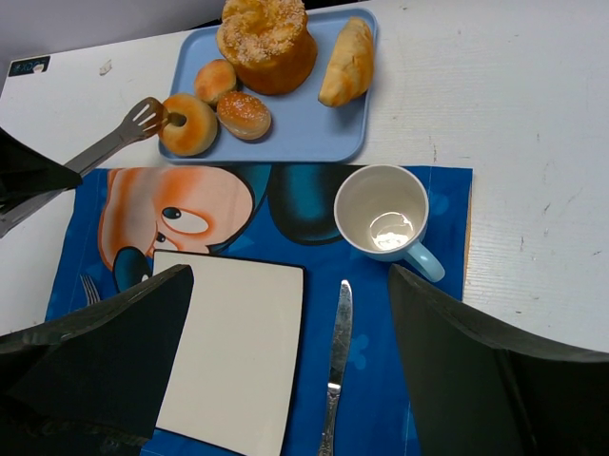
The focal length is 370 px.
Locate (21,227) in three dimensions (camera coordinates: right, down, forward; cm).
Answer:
(-48.0, -1.0, 62.3)

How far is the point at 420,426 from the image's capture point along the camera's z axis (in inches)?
4.36

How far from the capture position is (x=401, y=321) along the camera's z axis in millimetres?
132

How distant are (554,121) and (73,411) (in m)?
0.47

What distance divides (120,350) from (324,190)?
37.6 centimetres

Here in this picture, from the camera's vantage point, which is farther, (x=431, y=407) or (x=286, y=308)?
(x=286, y=308)

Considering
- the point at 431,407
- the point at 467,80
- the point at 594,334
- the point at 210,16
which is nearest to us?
the point at 431,407

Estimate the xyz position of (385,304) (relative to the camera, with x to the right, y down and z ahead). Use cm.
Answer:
(8.7, 7.6, 40.0)

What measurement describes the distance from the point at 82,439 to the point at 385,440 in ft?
1.17

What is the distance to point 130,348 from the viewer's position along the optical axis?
100 mm

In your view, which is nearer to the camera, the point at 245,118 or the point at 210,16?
the point at 245,118

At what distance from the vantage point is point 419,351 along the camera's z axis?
0.363 ft

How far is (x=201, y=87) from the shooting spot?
1.689 ft

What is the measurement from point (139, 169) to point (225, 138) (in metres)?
0.15

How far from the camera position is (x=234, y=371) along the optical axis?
43.0 centimetres

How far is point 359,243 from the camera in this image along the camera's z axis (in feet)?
1.18

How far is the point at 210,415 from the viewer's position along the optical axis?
427 millimetres
